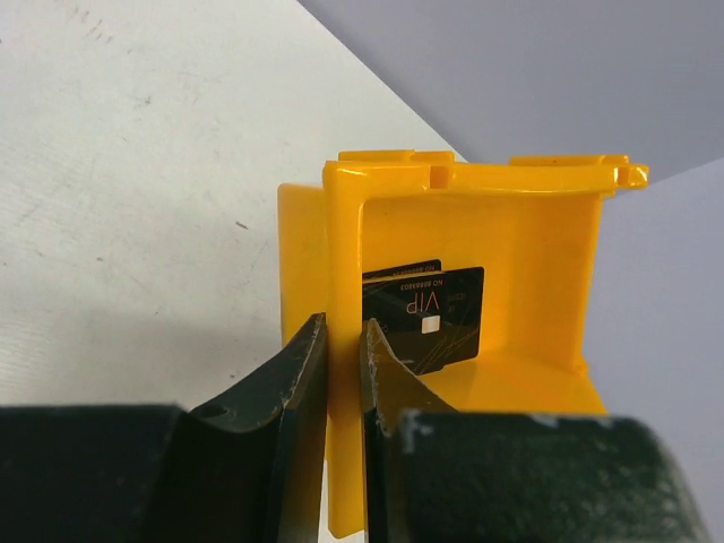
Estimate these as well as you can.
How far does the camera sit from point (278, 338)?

38.2 centimeters

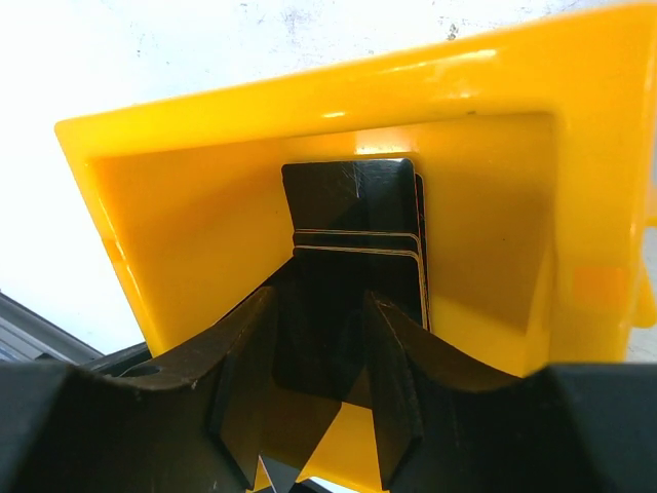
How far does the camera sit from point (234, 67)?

15.8 centimeters

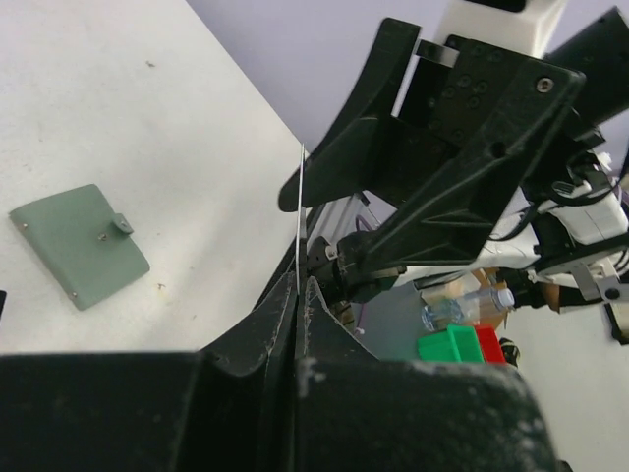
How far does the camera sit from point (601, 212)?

41.2 centimeters

